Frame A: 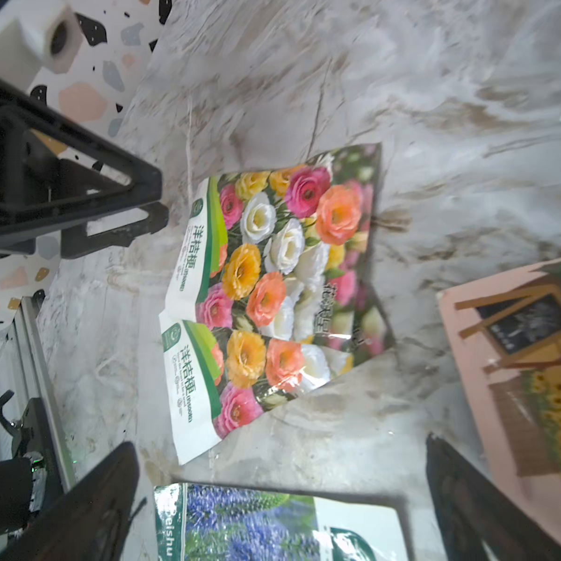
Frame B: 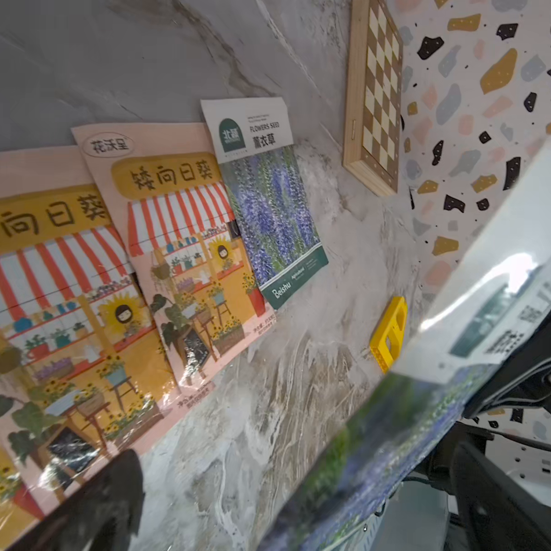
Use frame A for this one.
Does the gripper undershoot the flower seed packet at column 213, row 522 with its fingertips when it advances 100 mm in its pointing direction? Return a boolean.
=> false
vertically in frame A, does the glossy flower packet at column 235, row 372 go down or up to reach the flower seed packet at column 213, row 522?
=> down
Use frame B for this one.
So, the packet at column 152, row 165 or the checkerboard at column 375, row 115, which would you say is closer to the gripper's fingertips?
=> the packet
